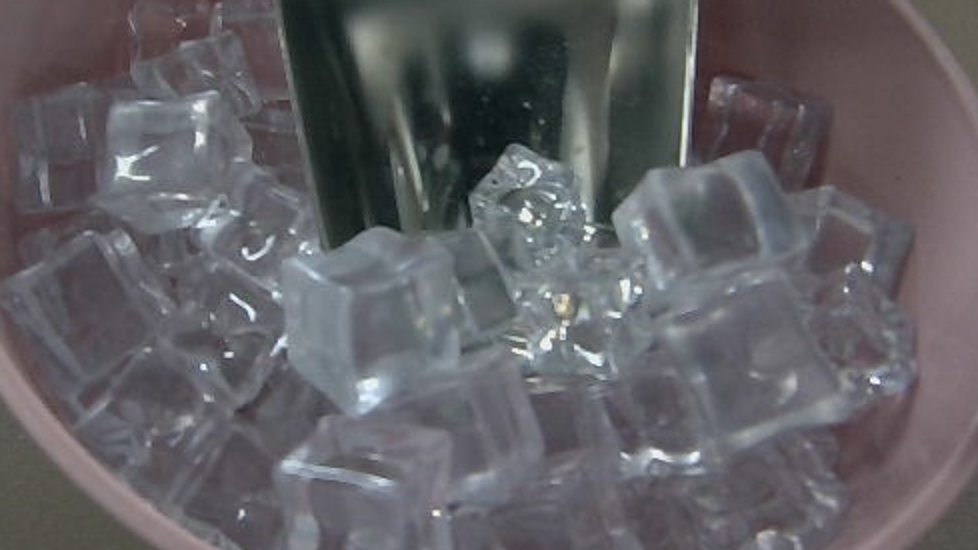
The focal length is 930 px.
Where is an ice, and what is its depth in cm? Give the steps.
Pixel: (371, 303)
Edge pixels: (288, 349), (455, 287)
Size in the image = √((455 - 288)² + (349 - 287)²) = 178 px
True size ≈ 3.3 cm
Depth = focal length · true size / size in the image = 930 · 3.3 / 178 = 17.2 cm
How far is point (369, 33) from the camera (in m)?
0.201
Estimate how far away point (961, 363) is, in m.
0.174
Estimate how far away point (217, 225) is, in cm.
19.2
